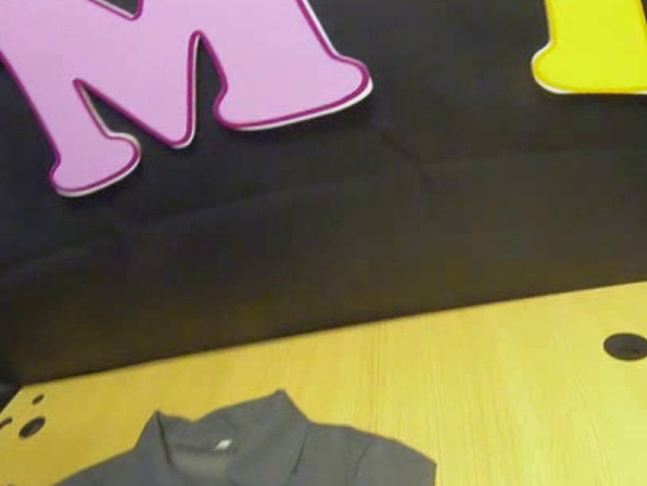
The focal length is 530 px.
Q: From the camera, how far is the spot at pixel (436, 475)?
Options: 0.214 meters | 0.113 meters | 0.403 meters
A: 0.403 meters
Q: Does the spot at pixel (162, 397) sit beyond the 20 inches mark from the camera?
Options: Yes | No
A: Yes
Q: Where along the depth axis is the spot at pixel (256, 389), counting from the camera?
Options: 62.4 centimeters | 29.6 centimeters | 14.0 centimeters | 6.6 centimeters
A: 62.4 centimeters
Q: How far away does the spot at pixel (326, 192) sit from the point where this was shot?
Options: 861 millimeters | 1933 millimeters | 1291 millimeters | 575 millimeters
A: 575 millimeters
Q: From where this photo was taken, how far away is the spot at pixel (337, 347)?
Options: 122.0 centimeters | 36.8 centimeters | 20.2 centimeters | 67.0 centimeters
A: 67.0 centimeters
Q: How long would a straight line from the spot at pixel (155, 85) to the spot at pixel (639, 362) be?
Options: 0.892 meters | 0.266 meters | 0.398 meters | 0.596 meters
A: 0.596 meters
